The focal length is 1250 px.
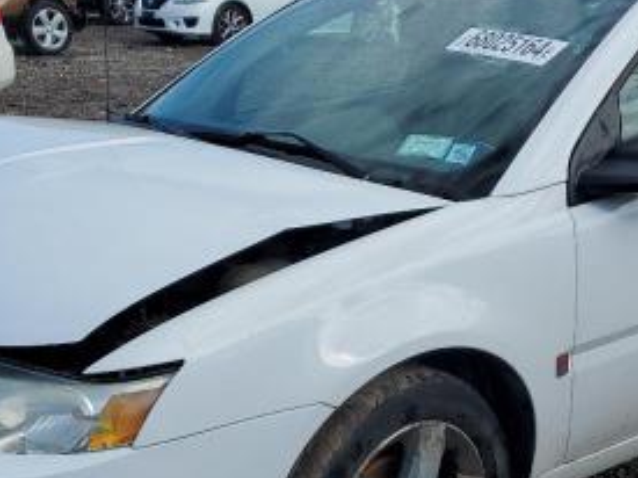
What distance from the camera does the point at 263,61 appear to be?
3.80 m

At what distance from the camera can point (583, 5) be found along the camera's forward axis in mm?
3345

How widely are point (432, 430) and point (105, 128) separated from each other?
1.41 metres

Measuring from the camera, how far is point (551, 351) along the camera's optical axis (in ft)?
9.55

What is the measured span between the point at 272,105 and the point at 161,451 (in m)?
1.42

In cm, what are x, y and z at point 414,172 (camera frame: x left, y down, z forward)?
(-23, -16, 302)

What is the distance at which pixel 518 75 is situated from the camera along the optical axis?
10.4 feet

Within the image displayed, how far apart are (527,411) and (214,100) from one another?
1.37 m

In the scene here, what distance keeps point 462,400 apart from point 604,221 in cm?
61

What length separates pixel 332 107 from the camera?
3383 millimetres

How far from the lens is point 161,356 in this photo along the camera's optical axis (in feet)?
7.79

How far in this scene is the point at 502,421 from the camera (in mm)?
2950

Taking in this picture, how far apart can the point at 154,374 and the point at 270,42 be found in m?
1.77

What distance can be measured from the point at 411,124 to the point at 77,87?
10071 mm

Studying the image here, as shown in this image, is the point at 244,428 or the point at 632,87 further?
the point at 632,87

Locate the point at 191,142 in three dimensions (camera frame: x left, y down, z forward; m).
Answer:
(0.34, -0.25, 3.33)

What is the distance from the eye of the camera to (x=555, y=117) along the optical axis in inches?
119

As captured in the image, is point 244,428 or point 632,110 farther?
point 632,110

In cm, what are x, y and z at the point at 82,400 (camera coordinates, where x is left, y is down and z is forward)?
(44, 30, 234)

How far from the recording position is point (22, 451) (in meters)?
2.34
